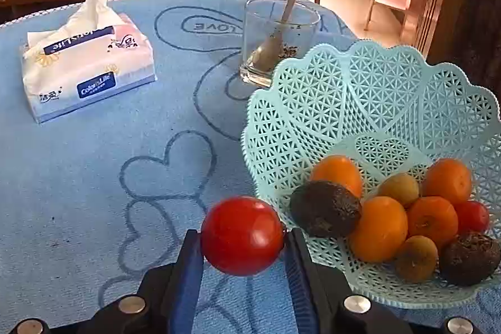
Q1. Answer true or false: the tissue pack is to the right of the small red tomato seen at x=242, y=232. Answer in JSON.
A1. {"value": "false"}

Q2. Which direction should the small red tomato seen at x=242, y=232 be pushed, toward the camera or away from the camera, so it ends up the same distance from the lens as the tissue pack? Answer in JSON.
A2. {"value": "away from the camera"}

Q3. After a horizontal flip of the picture, which one should I tell a viewer is the leftmost, the small red tomato seen at x=242, y=232 or the tissue pack? Answer in JSON.
A3. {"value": "the small red tomato"}

Q4. Suppose the picture is drawn on a screen starting at its bottom row. Which shows up first, the small red tomato seen at x=242, y=232 or the tissue pack? Answer in JSON.
A4. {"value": "the small red tomato"}

Q5. Advising a photographer using on-camera flash on two matching objects: which risks being overexposed, the tissue pack or the small red tomato seen at x=242, y=232? Answer in JSON.
A5. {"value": "the small red tomato"}

Q6. Set down on a tray, which would leave more free space on it, the small red tomato seen at x=242, y=232 or the tissue pack? Answer in JSON.
A6. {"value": "the small red tomato"}

